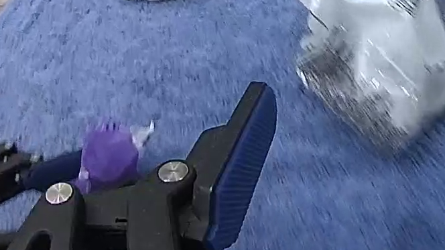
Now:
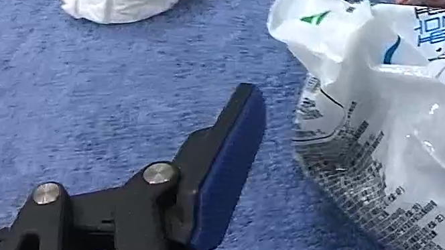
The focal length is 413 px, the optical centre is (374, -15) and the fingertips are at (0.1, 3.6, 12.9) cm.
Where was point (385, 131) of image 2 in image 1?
[355, 45]
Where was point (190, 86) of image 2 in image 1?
[224, 37]
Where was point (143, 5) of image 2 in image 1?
out of view
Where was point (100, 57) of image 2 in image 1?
[150, 25]
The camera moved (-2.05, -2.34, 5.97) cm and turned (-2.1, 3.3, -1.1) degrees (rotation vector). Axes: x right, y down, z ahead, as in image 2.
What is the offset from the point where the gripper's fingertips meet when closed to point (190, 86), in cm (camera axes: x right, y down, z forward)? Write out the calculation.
In image 1: (224, 37)
Lens distortion: too large to triangulate
Estimated depth ≈ 16.3 cm
Right of the camera ≈ -8.0 cm
Down from the camera ≈ 4.4 cm
Offset = (right, down, depth) - fingertips = (-8.0, 4.4, 16.3) - (0.1, 3.6, 12.9) = (-8.1, 0.8, 3.4) cm
Between the fingers? no
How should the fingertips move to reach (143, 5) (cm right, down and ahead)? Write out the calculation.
In image 1: out of view, so can't triangulate
Estimated depth ≈ 18.7 cm
Right of the camera ≈ -11.8 cm
Down from the camera ≈ 1.0 cm
Offset = (right, down, depth) - fingertips = (-11.8, 1.0, 18.7) - (0.1, 3.6, 12.9) = (-11.9, -2.6, 5.8) cm
Between the fingers? no
